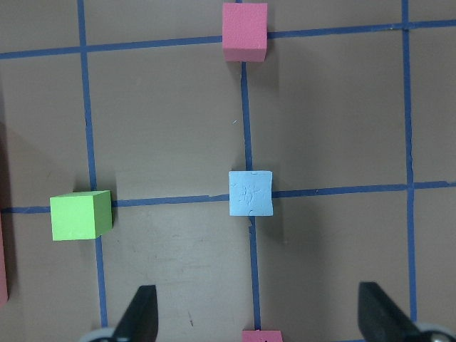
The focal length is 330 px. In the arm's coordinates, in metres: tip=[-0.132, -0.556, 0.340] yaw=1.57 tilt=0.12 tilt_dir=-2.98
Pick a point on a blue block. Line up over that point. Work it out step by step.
Blue block: pixel (251, 187)
Going straight down, the gripper lands at: (245, 214)
Gap right in the picture ≈ 0.008 m
Gap up in the picture ≈ 0.037 m
Picture right, in the arm's axes = (cos(yaw), sin(yaw)) = (cos(1.57), sin(1.57)) = (0.001, 1.000)
Picture up, in the arm's axes = (-sin(yaw), cos(yaw)) = (-1.000, 0.001)
Move = gap right * picture right + gap up * picture up = 0.008 * (0.001, 1.000) + 0.037 * (-1.000, 0.001) = (-0.037, 0.008) m
New position = tip + move = (-0.132, -0.556) + (-0.037, 0.008) = (-0.169, -0.548) m
Distance to move = sqrt((-0.037)^2 + 0.008^2) = 0.038 m
Lined up before the move (within 0.02 m)? 0.038 >= 0.02, so no
